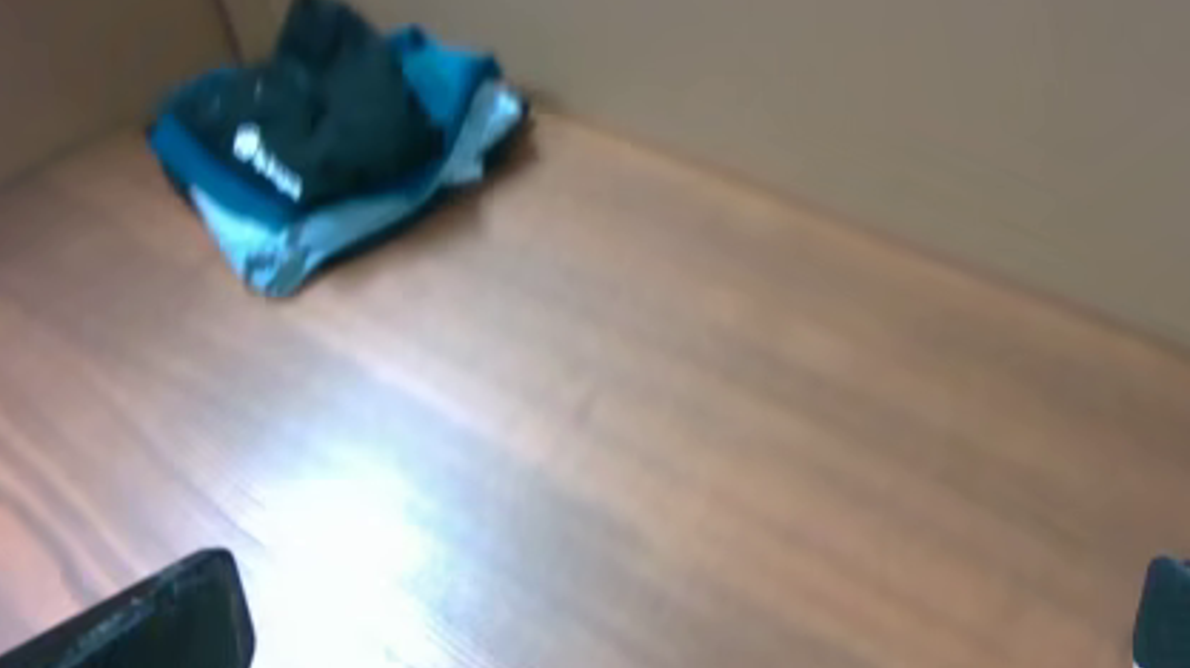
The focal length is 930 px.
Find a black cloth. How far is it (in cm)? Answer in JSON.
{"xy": [312, 118], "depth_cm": 83.1}
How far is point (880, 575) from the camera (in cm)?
62.9
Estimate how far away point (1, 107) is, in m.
0.905
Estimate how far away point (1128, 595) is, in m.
0.622
